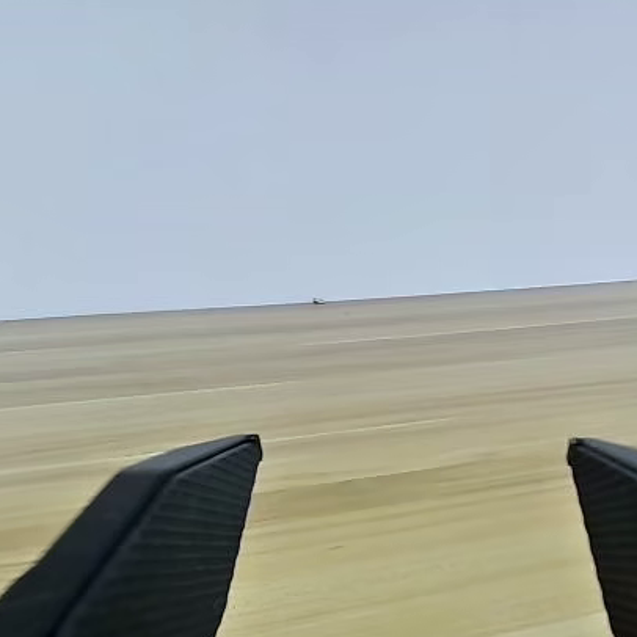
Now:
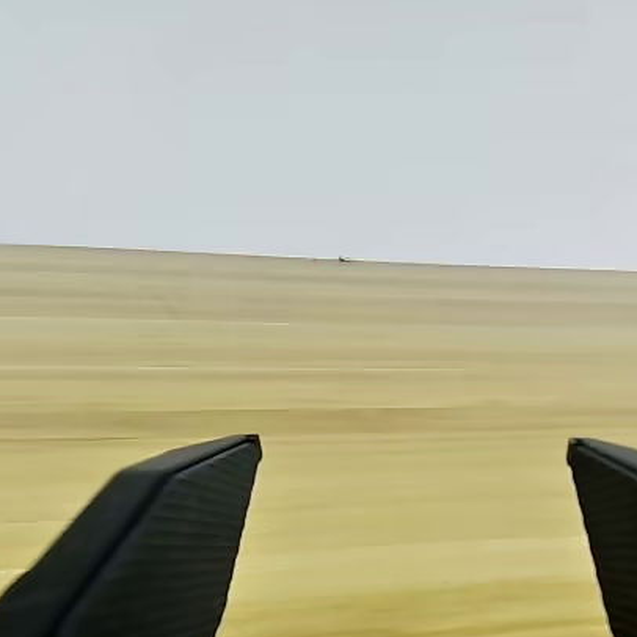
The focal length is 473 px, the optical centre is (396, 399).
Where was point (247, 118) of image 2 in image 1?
[210, 179]
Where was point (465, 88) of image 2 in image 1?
[424, 128]
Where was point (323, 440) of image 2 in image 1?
[321, 525]
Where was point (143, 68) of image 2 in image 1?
[101, 141]
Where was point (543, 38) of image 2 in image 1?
[495, 72]
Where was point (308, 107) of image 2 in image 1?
[271, 162]
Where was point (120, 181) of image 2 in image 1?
[87, 253]
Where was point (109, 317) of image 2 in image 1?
[86, 402]
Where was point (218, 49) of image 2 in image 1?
[175, 115]
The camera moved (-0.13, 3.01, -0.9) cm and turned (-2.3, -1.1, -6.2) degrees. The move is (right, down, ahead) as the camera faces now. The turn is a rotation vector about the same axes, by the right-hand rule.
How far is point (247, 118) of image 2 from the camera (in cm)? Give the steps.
In image 1: (210, 179)
Lens distortion: small
Without the rotation = (210, 179) rotated by (2.3, 1.1, 6.2) degrees = (243, 138)
Shift in y = 138 − 118 = 20 px
Pixels from centre = 138 − 399 = -261 px
Depth = (focal length × move down − pixels from centre × move ahead) / shift = (473 × 3.01 − (-261) × (-0.9)) / 20 = (1423.73 − 234.9) / 20 = 1188.83 / 20 = 59.4 cm
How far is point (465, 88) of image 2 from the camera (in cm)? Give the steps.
In image 1: (424, 128)
Lens distortion: small
Without the rotation = (424, 128) rotated by (2.3, 1.1, 6.2) degrees = (465, 107)
Shift in y = 107 − 88 = 19 px
Pixels from centre = 107 − 399 = -292 px
Depth = (focal length × move down − pixels from centre × move ahead) / shift = (473 × 3.01 − (-292) × (-0.9)) / 19 = (1423.73 − 262.8) / 19 = 1160.93 / 19 = 61.1 cm
